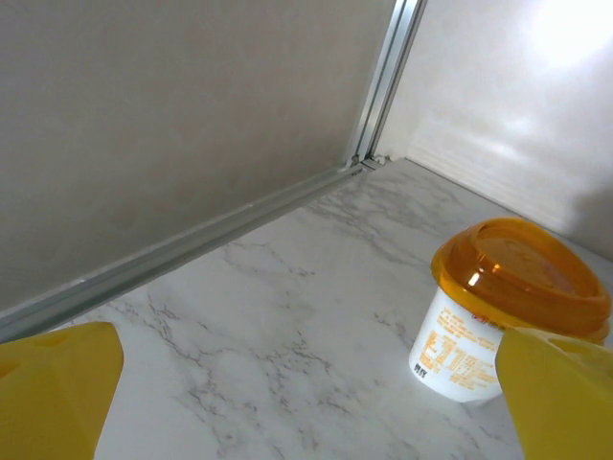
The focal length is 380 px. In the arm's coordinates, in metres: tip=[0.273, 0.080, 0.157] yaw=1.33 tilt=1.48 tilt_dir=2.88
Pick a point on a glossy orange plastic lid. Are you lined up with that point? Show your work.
Glossy orange plastic lid: at (522, 273)
Where the gripper would land if lowered straight down: below the picture
Error right in the picture: about 0.126 m
Error up in the picture: about 0.094 m
Picture right, in the arm's axes = (cos(yaw), sin(yaw)) = (cos(1.33), sin(1.33)) = (0.238, 0.971)
Picture up, in the arm's axes = (-sin(yaw), cos(yaw)) = (-0.971, 0.238)
Move = error right * picture right + error up * picture up = 0.126 * (0.238, 0.971) + 0.094 * (-0.971, 0.238) = (-0.061, 0.145) m
Goal = tip + move = (0.273, 0.080) + (-0.061, 0.145) = (0.212, 0.225) m
Length of the move = sqrt((-0.061)^2 + 0.145^2) = 0.157 m
Lined up (within 0.02 m)? 0.157 >= 0.02, so no
